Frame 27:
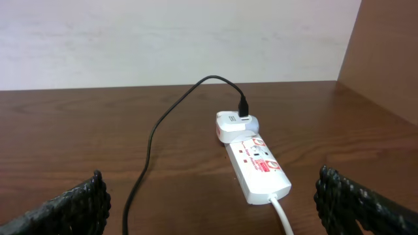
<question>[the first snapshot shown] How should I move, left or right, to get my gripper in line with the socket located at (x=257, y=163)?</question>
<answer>right</answer>
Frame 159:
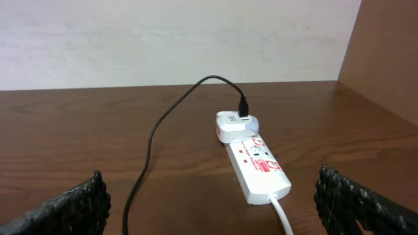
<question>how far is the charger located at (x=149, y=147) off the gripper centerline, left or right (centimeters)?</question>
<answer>left: 10.2</answer>
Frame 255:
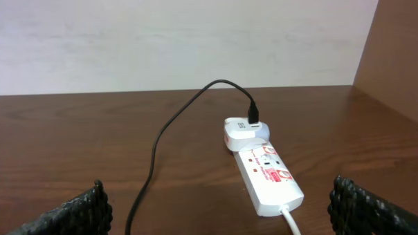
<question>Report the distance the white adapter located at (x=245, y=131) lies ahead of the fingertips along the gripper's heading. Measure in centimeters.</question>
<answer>23.6</answer>
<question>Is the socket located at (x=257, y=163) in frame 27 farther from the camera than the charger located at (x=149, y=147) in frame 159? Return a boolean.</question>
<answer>False</answer>
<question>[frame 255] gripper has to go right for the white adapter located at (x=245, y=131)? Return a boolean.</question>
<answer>True</answer>
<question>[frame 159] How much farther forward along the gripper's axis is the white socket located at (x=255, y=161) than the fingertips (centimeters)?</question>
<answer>18.8</answer>
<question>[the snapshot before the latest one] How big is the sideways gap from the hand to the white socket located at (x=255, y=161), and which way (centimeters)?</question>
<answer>right: 7.0</answer>
